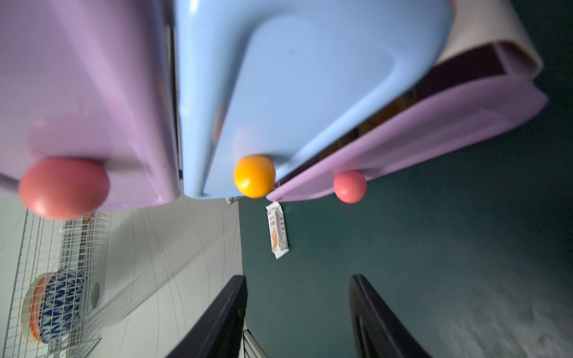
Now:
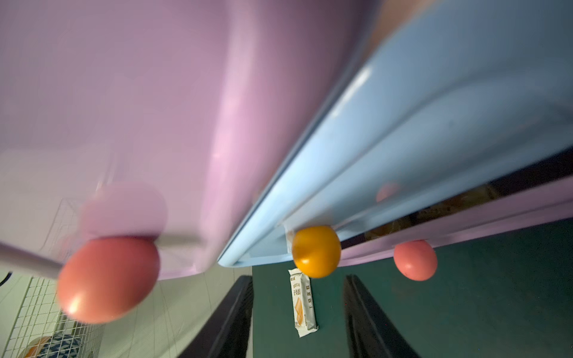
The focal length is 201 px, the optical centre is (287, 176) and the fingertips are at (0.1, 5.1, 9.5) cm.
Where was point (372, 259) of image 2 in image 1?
[326, 193]
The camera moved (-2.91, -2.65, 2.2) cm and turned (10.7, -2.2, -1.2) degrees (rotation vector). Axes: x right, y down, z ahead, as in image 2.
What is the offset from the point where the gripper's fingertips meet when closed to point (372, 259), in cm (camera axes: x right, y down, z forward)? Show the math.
Same point in image 1: (326, 193)
Lens distortion: small, but non-square pixels can throw off triangulation
Estimated depth ~ 19.7 cm
Right of the camera ~ 8.2 cm
Down from the camera ~ 7.6 cm
Offset = (right, down, depth) - fingertips = (8.2, 7.6, 19.7) - (0.1, 5.1, 9.5) = (8.1, 2.5, 10.2) cm
Would closing now pinch that exact spot? no
